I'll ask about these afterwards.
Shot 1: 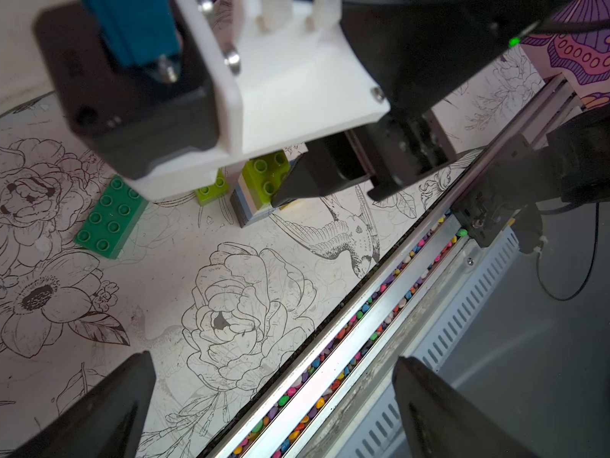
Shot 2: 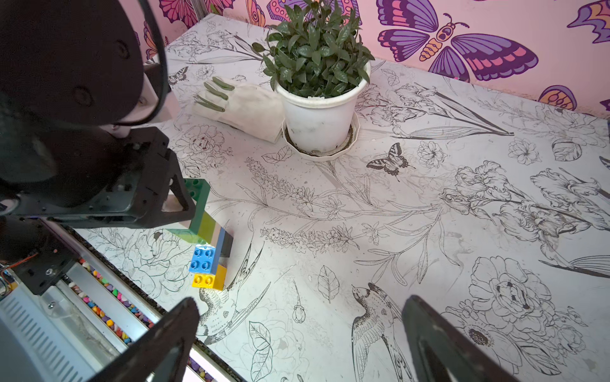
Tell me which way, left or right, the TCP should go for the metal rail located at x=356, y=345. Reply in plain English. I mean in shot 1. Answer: Measured against the claw, the metal rail located at x=356, y=345 lies right.
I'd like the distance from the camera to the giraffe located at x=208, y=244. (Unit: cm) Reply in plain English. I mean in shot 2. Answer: The range from the camera to the giraffe located at x=208, y=244 is 30.6 centimeters.
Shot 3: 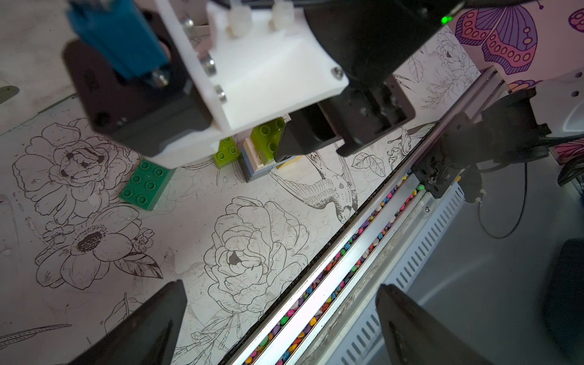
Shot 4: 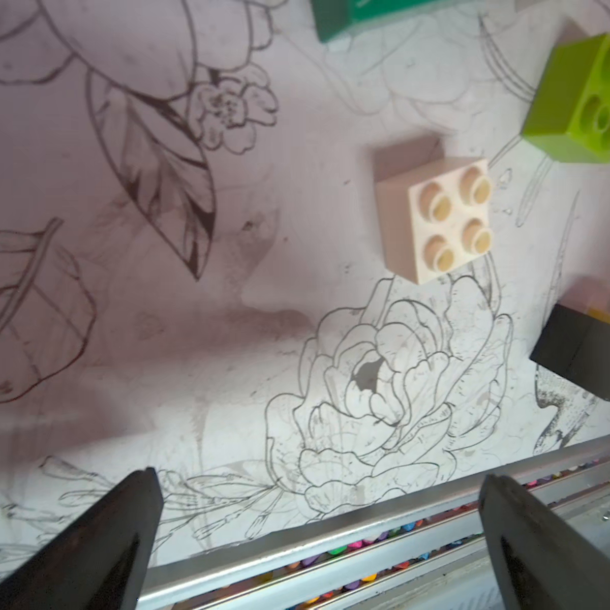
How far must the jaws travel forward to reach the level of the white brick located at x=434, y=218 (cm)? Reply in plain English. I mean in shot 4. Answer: The approach-axis offset between the TCP and the white brick located at x=434, y=218 is 4.1 centimeters.
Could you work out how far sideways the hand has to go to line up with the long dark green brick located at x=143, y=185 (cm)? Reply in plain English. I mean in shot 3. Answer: The TCP must translate sideways to align with the long dark green brick located at x=143, y=185, by 15.3 centimeters left.
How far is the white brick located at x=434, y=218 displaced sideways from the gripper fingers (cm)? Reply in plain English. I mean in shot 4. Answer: Centering the tool tip on the white brick located at x=434, y=218 calls for a sideways translation of 3.4 centimeters right.
